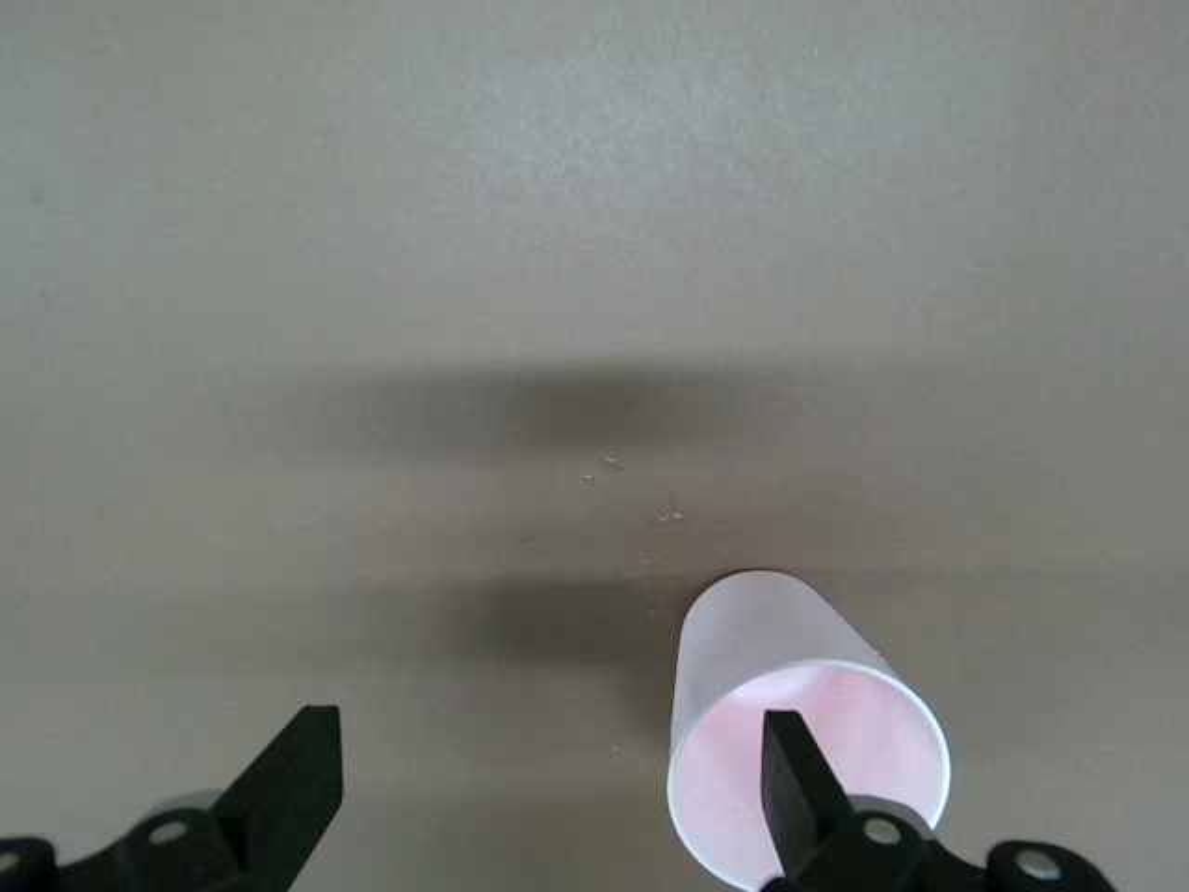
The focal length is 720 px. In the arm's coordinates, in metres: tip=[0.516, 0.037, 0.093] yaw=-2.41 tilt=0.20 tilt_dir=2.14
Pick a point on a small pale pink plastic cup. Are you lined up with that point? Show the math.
Small pale pink plastic cup: pixel (766, 645)
Going straight down, the gripper lands at: (580, 548)
Offset right in the image ~ 0.055 m
Offset up in the image ~ -0.002 m
Image right, in the arm's axes = (cos(yaw), sin(yaw)) = (cos(-2.41), sin(-2.41)) = (-0.744, -0.668)
Image up, in the arm's axes = (-sin(yaw), cos(yaw)) = (0.668, -0.744)
Move = offset right * image right + offset up * image up = 0.055 * (-0.744, -0.668) + (-0.002) * (0.668, -0.744) = (-0.042, -0.035) m
New position = tip + move = (0.516, 0.037) + (-0.042, -0.035) = (0.474, 0.002) m
Distance to move = sqrt((-0.042)**2 + (-0.035)**2) = 0.055 m
Lined up (within 0.02 m)? 0.055 >= 0.02, so no
